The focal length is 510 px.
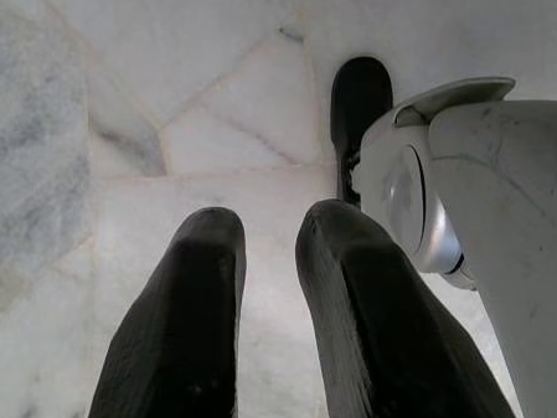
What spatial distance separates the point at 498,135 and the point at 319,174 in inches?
17.78

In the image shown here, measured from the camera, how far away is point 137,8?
0.608 m

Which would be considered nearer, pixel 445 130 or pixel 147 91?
pixel 445 130

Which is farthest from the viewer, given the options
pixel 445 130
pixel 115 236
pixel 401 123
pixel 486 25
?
pixel 115 236

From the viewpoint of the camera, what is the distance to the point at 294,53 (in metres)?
0.613

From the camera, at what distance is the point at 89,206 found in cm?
66.8

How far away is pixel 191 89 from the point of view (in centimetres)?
62.7

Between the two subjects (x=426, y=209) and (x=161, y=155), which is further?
(x=161, y=155)

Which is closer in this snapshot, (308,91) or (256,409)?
(308,91)

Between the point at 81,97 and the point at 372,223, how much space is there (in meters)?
0.630

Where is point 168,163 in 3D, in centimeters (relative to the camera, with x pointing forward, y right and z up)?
(64.9, -14.5, 6.0)

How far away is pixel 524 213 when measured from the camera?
0.530 feet

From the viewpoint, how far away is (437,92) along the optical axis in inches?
10.95

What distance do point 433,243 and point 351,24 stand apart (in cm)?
42.5

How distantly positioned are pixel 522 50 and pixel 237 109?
342 mm

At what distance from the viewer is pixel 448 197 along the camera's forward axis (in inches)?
8.81

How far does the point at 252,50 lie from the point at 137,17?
0.151 m

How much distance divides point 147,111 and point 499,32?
1.426ft

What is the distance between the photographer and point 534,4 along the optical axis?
59.6cm

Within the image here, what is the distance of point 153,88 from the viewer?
62.9cm

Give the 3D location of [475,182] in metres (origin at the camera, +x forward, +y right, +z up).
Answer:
(0.198, 0.074, 0.010)

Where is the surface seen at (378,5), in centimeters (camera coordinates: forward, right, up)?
(59.8, 11.7, 24.0)

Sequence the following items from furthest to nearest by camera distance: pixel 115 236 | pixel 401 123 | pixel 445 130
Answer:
pixel 115 236
pixel 401 123
pixel 445 130
